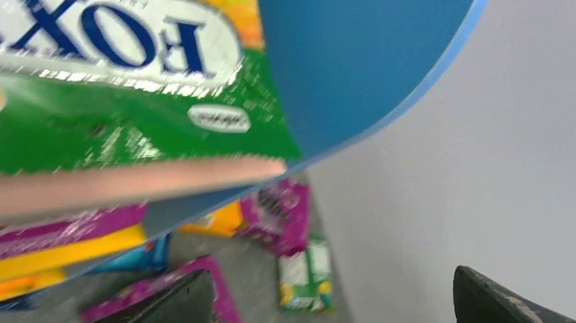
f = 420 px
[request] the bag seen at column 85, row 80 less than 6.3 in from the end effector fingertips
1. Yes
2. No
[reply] 1. Yes
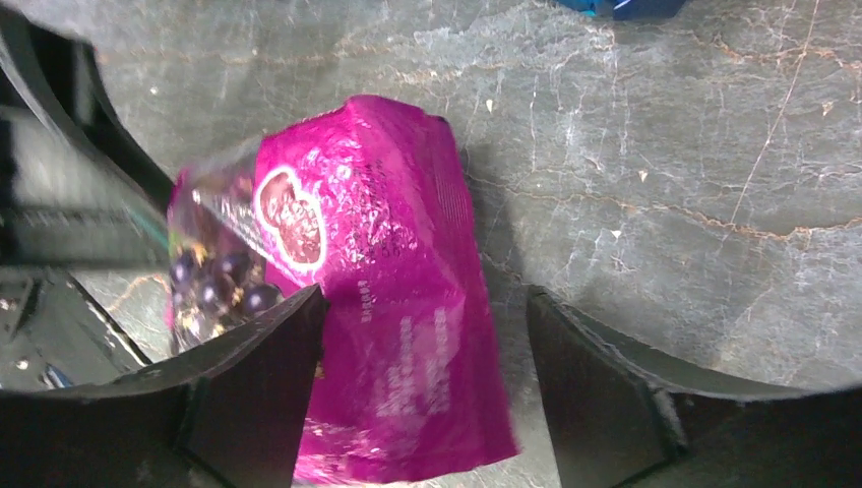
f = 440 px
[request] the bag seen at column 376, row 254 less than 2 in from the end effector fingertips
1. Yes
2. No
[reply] 1. Yes
